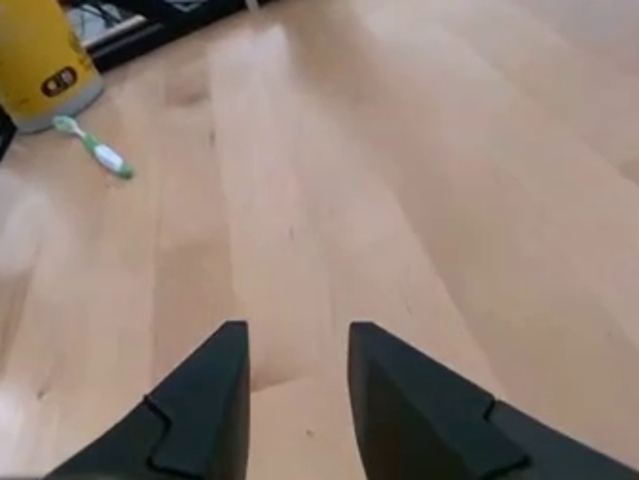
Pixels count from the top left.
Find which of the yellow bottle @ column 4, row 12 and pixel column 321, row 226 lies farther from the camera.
the yellow bottle @ column 4, row 12
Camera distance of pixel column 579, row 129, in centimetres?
32.8 cm
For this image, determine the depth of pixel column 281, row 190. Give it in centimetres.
37.6 cm
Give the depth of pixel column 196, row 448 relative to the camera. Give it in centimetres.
6.2 cm
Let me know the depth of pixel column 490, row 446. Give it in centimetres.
6.6 cm
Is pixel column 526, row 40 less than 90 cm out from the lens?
yes
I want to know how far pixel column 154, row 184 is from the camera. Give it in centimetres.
43.7 cm
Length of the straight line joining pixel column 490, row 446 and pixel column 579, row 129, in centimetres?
29.6 cm
